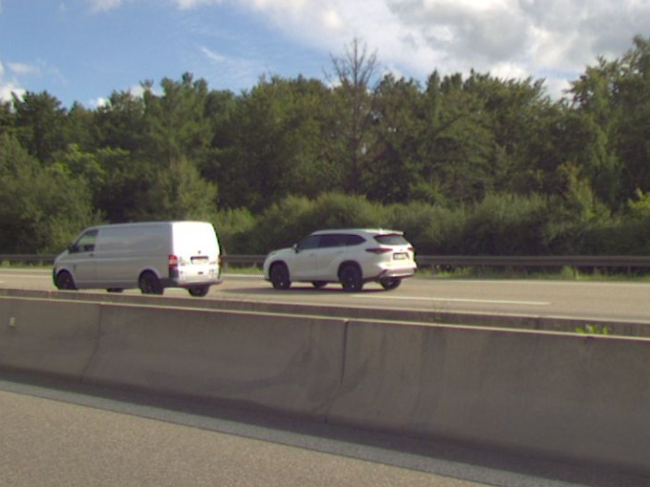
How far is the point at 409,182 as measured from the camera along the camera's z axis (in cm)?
6414

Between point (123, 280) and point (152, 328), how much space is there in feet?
51.9

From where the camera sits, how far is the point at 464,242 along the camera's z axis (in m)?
40.8

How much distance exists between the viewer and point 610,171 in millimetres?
59458

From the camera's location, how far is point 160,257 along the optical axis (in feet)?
78.8

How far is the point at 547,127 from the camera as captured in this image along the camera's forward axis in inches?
2580

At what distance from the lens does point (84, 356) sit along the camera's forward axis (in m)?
10.2

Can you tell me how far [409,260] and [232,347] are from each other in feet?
56.3

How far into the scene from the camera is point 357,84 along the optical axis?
71938mm

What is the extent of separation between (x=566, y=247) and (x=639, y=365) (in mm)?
32230

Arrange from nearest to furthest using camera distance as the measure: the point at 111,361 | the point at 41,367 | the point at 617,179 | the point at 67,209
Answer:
the point at 111,361 < the point at 41,367 < the point at 617,179 < the point at 67,209

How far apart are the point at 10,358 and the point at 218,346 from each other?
3.50m

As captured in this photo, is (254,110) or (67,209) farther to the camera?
(254,110)

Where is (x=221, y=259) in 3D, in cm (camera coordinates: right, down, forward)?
(-258, 39, 2422)

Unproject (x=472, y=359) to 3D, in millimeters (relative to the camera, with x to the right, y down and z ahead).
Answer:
(1067, 812, 6827)

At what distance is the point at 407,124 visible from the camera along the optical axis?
60.7 meters

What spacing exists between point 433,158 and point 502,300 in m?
42.4

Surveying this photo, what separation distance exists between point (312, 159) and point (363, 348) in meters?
68.6

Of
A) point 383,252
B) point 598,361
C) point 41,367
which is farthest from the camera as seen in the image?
point 383,252

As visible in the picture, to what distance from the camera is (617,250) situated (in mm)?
35927

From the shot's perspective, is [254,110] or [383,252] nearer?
[383,252]

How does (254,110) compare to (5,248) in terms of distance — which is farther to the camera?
(254,110)

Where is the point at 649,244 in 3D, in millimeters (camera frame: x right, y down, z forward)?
(12056, 31, 34967)
